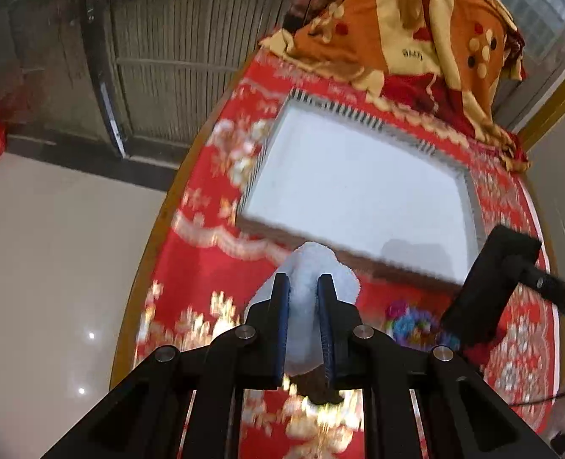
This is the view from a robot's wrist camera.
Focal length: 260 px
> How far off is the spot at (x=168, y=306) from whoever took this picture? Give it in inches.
8.5 inches
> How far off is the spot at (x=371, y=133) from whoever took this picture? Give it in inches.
14.7 inches
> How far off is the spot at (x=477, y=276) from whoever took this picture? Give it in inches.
6.4 inches
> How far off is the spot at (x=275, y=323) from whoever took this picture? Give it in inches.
3.4 inches
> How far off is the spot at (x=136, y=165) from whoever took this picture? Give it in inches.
46.8 inches
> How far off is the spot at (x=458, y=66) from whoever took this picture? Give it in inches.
16.8 inches
